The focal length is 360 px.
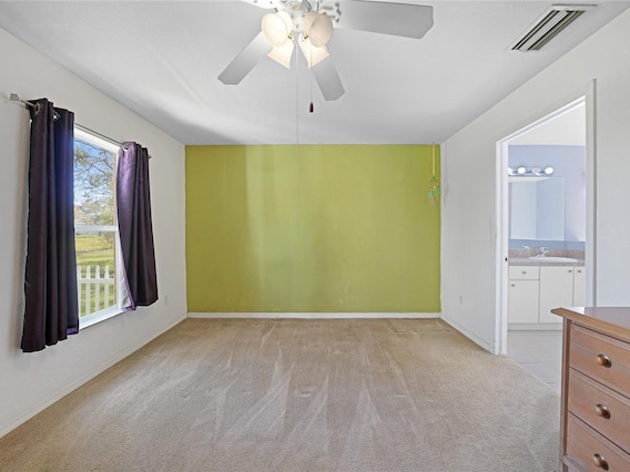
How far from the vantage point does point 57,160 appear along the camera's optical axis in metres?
2.43

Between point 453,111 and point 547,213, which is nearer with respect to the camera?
point 453,111

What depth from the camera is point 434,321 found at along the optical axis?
480 cm

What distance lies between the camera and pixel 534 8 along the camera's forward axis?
192 centimetres

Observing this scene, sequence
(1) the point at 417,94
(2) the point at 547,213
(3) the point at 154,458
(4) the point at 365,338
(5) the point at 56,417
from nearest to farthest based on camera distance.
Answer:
(3) the point at 154,458
(5) the point at 56,417
(1) the point at 417,94
(4) the point at 365,338
(2) the point at 547,213

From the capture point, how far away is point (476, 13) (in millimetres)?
1967

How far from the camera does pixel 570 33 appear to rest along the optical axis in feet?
7.18

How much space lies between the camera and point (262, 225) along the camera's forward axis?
506 centimetres

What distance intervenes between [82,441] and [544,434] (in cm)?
268

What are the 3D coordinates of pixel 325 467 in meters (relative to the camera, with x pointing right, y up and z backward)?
(0.05, -1.18, -1.85)

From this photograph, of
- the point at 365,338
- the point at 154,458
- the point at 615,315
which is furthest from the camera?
the point at 365,338

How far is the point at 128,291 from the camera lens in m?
3.45

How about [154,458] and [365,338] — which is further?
[365,338]

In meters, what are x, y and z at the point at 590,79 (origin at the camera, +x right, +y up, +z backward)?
(1.71, 0.97, -2.23)

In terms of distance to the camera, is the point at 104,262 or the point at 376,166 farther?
the point at 376,166

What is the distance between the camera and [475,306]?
3.97 m

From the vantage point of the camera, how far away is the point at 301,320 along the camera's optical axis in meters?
4.89

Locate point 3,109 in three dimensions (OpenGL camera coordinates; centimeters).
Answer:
(-185, 76, -216)

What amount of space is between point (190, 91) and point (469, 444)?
326 centimetres

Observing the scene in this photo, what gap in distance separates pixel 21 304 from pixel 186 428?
1298 mm

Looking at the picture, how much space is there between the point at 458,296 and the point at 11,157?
14.5 ft

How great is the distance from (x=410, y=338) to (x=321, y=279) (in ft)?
4.88

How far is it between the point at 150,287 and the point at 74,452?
1.91 meters
